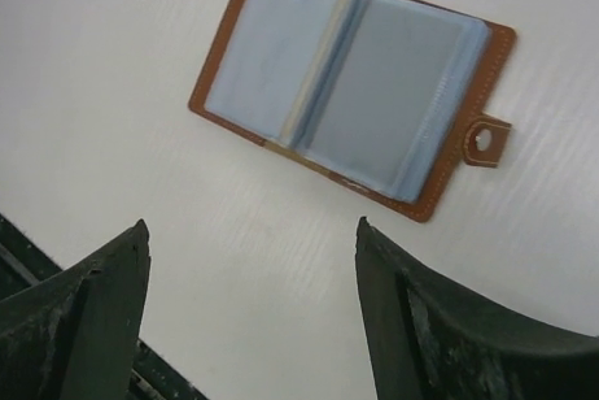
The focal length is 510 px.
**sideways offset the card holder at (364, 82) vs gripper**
For the card holder at (364, 82): 5.5 cm to the right.

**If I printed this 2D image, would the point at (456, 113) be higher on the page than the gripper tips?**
Yes.

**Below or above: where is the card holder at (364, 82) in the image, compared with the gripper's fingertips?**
The card holder at (364, 82) appears above the gripper's fingertips in the image.

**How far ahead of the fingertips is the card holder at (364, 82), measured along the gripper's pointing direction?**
12.3 cm ahead.

